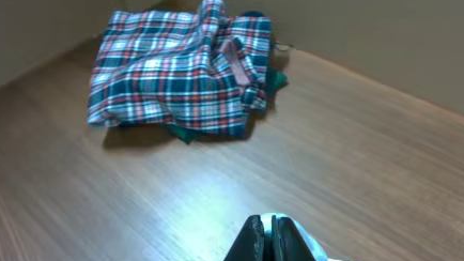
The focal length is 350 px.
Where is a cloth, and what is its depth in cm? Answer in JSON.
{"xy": [164, 80], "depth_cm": 48.5}
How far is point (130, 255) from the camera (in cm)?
39.6
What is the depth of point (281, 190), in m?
0.44
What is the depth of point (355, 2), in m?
0.51
